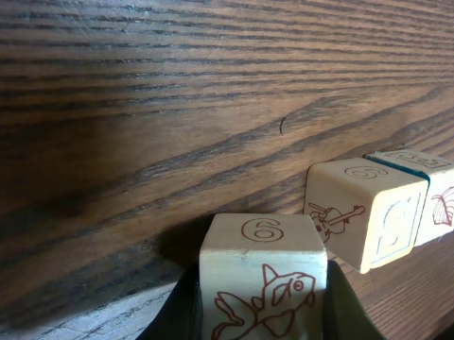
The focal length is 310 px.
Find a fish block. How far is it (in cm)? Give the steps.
Location: (263, 260)
Opposite edges: (200, 276), (325, 276)
Span in the image = 325 - 200 = 125 px
Real span: about 3.1 cm
Distance = focal length * real span / span in the image = 310 * 3.1 / 125 = 7.7 cm
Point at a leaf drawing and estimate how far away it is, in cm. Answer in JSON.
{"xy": [446, 199], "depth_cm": 11.7}
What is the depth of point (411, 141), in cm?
14.8
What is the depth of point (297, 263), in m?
0.075
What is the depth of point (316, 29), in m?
0.100
